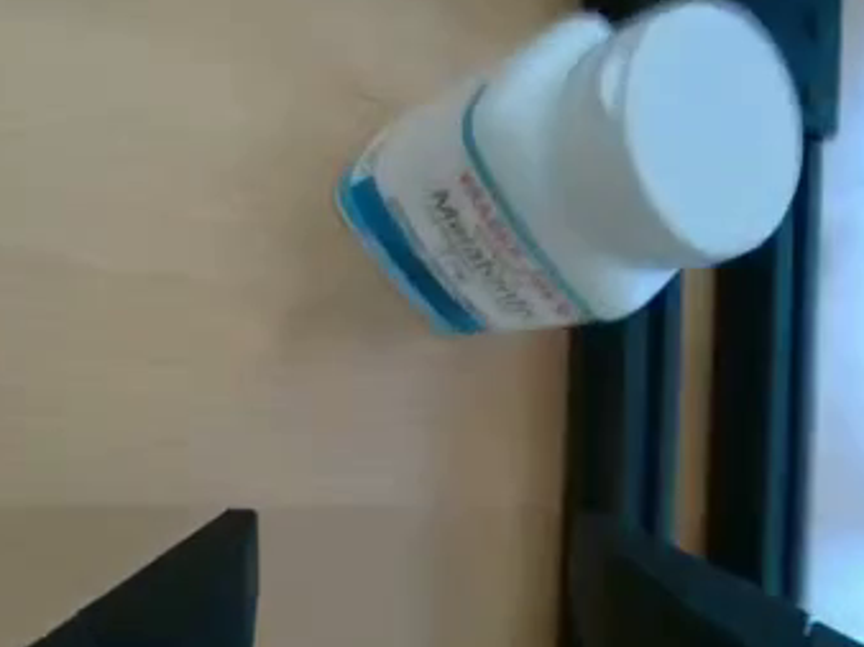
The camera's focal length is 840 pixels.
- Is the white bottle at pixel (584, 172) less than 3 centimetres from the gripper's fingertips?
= no
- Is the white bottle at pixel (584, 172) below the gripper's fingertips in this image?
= no
